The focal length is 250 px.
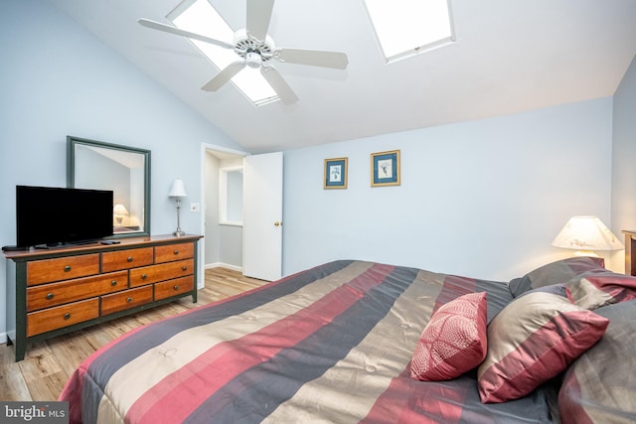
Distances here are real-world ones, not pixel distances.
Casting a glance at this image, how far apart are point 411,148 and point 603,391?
8.69ft

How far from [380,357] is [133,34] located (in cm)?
350

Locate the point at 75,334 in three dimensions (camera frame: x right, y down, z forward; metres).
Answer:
(-2.21, 1.11, 2.27)

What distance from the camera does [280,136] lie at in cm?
359

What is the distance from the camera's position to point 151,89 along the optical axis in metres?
3.04

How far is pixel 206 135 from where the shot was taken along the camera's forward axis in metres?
3.59

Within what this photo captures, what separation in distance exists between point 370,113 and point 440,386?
8.52ft

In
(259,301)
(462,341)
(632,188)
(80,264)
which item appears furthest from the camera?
(80,264)

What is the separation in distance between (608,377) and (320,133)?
316 centimetres

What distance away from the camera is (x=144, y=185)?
296 cm

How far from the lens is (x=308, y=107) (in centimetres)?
290

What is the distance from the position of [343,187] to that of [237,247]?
2507mm

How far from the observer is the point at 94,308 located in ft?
7.32

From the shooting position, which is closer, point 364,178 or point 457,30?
point 457,30

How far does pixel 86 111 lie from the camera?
2.55 m

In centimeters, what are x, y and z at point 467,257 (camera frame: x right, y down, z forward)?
(156, 48, 260)

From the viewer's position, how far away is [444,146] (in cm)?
271

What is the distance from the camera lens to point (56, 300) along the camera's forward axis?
2.02 meters

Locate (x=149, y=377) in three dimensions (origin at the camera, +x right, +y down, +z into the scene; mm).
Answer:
(-535, 527, 793)

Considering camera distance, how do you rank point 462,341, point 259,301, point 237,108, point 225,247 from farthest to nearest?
point 225,247 > point 237,108 > point 259,301 > point 462,341

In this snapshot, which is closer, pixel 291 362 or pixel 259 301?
pixel 291 362

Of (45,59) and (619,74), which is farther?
(45,59)

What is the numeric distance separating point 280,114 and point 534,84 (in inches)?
98.6
